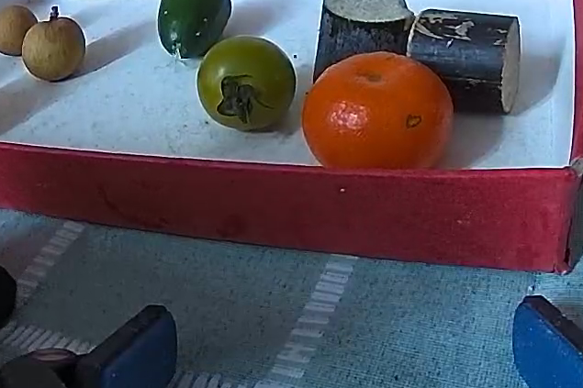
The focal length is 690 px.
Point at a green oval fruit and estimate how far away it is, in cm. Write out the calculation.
Pixel: (248, 78)
Endpoints: (197, 83), (295, 83)
Span in pixels = 295 - 197 = 98 px
Actual span ≈ 3.4 cm
Depth = focal length * actual span / span in pixels = 690 * 3.4 / 98 = 23.9 cm
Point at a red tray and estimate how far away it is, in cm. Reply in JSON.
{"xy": [130, 127], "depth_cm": 25.6}
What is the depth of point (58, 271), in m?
0.20
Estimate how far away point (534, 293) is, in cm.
17.5
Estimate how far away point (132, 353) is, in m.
0.11
